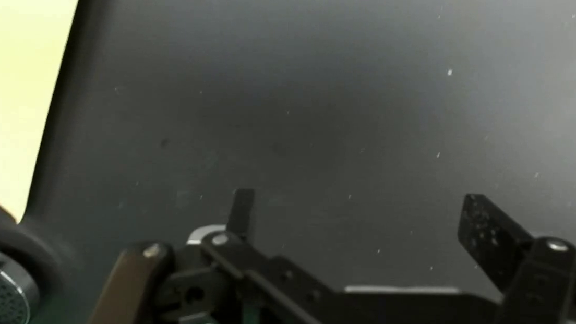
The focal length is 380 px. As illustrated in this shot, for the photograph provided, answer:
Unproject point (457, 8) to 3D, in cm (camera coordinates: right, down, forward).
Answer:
(10.6, -9.6, 23.9)

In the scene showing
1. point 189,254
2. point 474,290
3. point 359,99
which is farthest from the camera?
point 474,290

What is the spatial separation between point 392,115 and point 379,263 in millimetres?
129

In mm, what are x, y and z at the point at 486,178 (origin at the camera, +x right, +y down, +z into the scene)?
(145, 12, 280)

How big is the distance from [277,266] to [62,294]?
37.7 cm

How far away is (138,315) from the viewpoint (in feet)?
0.275

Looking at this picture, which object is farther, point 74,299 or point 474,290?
point 74,299

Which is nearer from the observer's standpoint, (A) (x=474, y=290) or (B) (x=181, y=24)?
(B) (x=181, y=24)

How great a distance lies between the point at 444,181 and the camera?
0.285m

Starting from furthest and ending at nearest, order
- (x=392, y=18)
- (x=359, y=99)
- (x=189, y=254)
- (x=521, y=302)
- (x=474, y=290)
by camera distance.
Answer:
1. (x=474, y=290)
2. (x=359, y=99)
3. (x=392, y=18)
4. (x=189, y=254)
5. (x=521, y=302)

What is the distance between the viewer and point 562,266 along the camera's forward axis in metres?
0.105

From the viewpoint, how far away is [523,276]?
0.093 metres

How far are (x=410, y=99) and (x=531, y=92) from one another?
77 millimetres

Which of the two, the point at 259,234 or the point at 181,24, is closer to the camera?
the point at 181,24

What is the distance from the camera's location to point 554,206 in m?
0.282

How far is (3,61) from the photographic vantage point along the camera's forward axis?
0.282 m

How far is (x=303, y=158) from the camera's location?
29.1cm

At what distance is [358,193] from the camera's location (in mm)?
297

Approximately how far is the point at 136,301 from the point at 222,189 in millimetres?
224

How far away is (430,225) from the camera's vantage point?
0.301 metres

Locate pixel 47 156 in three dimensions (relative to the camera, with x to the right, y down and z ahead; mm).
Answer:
(-200, -5, 318)

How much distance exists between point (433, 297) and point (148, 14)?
0.253 metres
